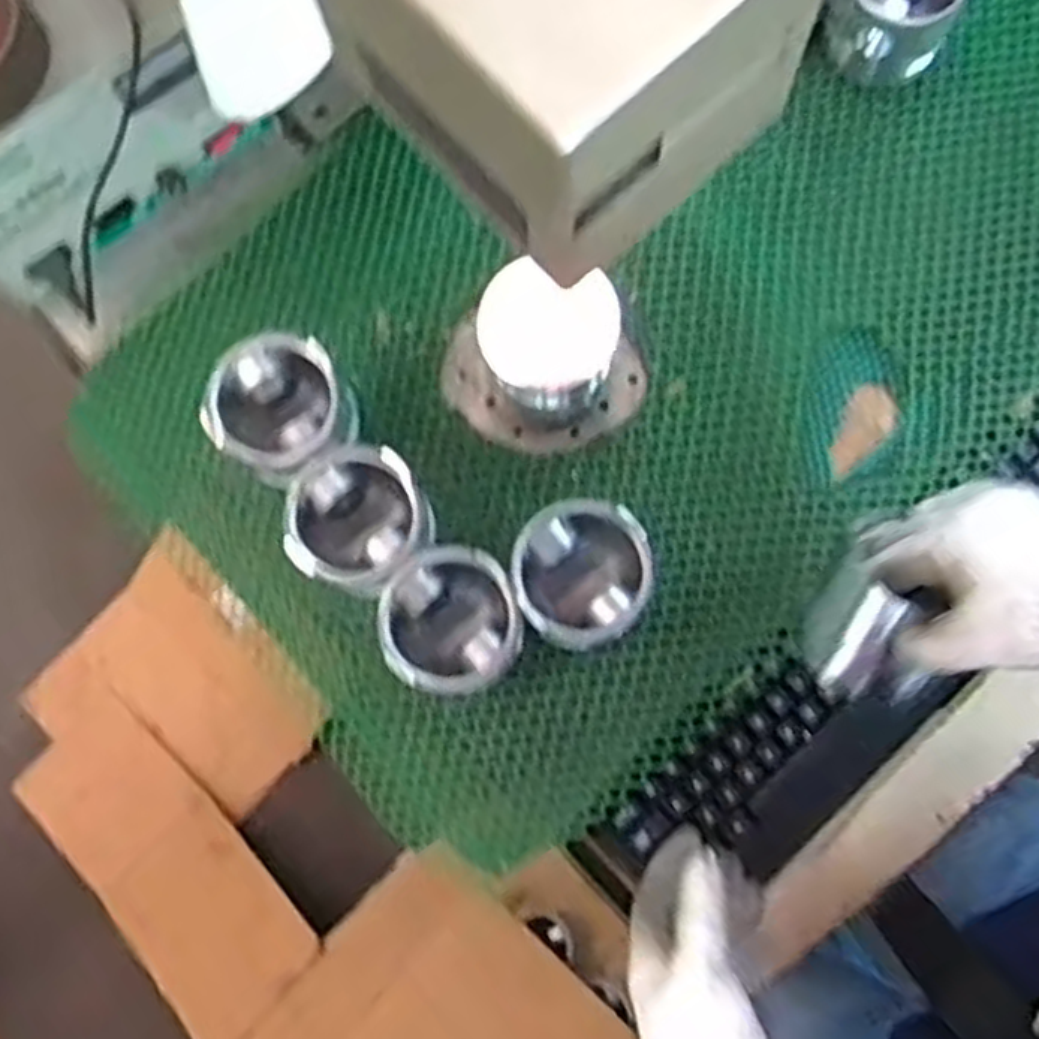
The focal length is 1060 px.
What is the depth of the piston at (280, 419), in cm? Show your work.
Opposite edges: (211, 444), (334, 362)
Actual size ≈ 8.7 cm
Size in the image = √((334 − 211)² + (444 − 362)²) = 148 px
Depth = focal length × actual size / size in the image = 1060 × 8.7 / 148 = 62.3 cm
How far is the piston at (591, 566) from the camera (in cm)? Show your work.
Opposite edges: (582, 498), (582, 651)
Actual size ≈ 8.6 cm
Size in the image = 651 − 498 = 153 px
Depth = focal length × actual size / size in the image = 1060 × 8.6 / 153 = 59.6 cm
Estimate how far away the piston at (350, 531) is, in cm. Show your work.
Opposite edges: (362, 444), (362, 598)
Actual size ≈ 8.9 cm
Size in the image = 598 − 444 = 154 px
Depth = focal length × actual size / size in the image = 1060 × 8.9 / 154 = 61.3 cm
